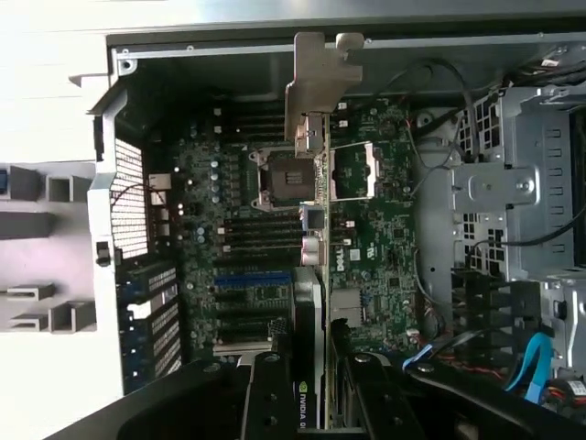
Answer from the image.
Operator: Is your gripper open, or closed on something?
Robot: Closed on a card
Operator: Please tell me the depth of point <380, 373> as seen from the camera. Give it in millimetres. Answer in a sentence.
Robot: It's roughly 98 mm from the lens.
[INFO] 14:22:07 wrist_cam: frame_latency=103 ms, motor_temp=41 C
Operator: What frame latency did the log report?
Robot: 103 ms
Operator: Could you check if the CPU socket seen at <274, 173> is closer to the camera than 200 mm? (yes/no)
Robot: no
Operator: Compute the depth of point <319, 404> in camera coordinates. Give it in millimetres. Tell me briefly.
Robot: Looks like 136 mm.
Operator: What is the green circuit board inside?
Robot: An open computer case
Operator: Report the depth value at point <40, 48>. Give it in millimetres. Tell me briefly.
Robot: Close to 437 mm.
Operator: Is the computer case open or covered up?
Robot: Open
